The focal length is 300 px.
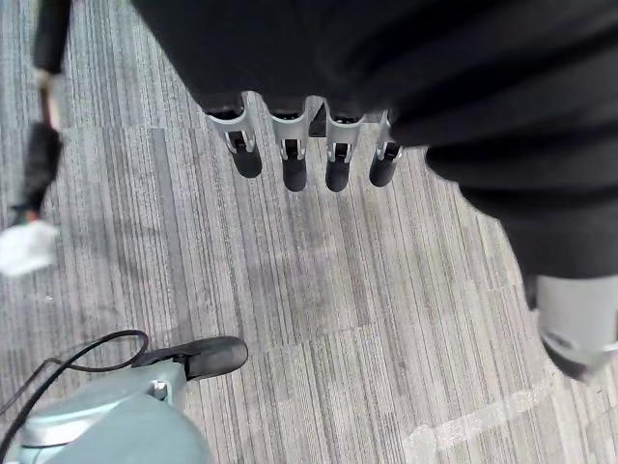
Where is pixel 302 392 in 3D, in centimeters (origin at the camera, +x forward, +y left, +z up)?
(60.6, 2.6, -28.7)

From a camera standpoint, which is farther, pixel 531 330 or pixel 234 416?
pixel 531 330

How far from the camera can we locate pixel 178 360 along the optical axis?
51.0cm

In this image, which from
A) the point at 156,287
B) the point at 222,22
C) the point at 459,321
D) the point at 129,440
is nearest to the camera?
the point at 222,22

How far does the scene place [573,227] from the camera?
78 millimetres

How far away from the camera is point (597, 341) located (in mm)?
105

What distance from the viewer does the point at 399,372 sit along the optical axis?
2.228ft

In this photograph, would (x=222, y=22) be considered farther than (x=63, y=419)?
No

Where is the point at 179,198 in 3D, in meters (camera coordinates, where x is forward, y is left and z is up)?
(0.583, 0.266, 0.101)

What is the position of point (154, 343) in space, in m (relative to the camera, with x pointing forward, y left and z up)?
(0.541, 0.289, -0.167)

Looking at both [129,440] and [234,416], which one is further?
[234,416]

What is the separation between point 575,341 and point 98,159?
0.694 meters

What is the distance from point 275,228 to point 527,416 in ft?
2.653

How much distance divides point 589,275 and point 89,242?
0.654 m

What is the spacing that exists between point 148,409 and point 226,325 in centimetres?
32.6

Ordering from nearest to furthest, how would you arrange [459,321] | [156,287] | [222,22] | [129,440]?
[222,22]
[129,440]
[156,287]
[459,321]

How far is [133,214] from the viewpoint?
556mm

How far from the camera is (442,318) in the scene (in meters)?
0.737

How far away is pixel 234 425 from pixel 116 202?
466 millimetres

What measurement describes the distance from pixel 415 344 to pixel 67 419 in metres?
0.641

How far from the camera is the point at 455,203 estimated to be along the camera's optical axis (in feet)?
2.645

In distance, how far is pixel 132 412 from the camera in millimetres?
247

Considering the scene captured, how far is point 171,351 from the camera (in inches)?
20.57
